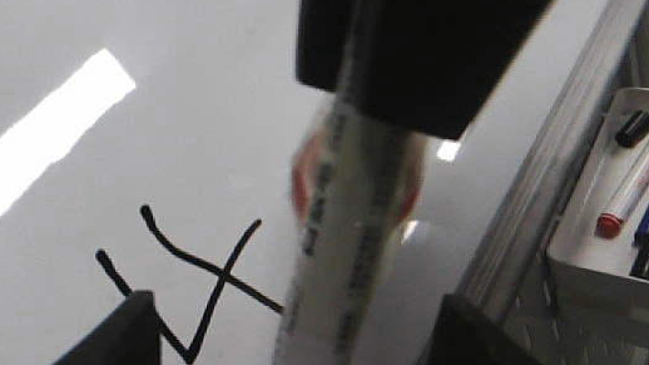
[INFO] end effector lateral offset to the marker at pixel column 340, row 299: Right: 0.9cm
[INFO] the white tray at pixel column 591, row 261 lateral side relative to the gripper: Right
[INFO] wrist frame vert delta from the gripper's centerline to the marker at pixel column 340, row 299: Up: 0.6cm
[INFO] forward gap from the jaw tips along the gripper's axis to the white tray at pixel column 591, row 261: 27.3cm
